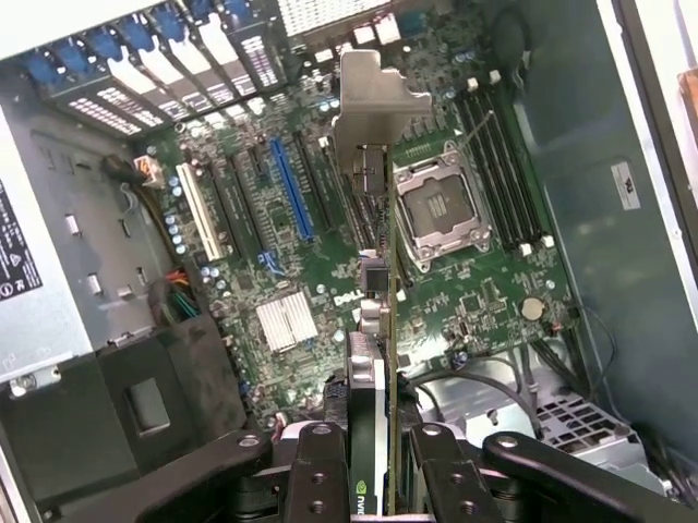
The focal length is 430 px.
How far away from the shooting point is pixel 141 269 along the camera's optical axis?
326 mm

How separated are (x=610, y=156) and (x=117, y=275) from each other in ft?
1.101

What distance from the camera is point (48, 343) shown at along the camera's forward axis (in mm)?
236

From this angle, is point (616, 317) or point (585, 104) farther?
point (616, 317)

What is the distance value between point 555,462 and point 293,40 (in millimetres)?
343

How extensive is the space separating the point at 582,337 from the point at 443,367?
13.0 centimetres

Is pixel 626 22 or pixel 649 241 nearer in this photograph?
pixel 626 22

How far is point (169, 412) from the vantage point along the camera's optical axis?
10.22 inches

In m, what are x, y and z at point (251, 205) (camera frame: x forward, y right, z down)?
(0.378, -0.085, -0.054)

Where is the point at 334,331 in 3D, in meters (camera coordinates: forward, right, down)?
(0.383, -0.012, 0.058)

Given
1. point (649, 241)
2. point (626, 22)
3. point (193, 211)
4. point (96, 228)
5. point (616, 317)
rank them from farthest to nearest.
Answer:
point (193, 211)
point (616, 317)
point (96, 228)
point (649, 241)
point (626, 22)

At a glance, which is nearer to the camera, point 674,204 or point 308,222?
point 674,204

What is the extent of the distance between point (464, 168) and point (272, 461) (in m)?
0.327

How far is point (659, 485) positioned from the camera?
255 mm

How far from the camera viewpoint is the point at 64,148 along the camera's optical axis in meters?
0.279

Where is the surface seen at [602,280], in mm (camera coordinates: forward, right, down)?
(331, 198, 11)

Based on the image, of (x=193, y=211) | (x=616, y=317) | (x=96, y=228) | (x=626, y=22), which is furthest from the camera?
(x=193, y=211)

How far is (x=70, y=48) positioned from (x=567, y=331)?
0.437m

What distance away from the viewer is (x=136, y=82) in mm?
287

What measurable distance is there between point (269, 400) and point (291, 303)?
0.092 metres

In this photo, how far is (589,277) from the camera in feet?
1.144

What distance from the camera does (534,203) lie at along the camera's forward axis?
0.378 m

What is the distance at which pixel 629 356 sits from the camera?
1.080 ft
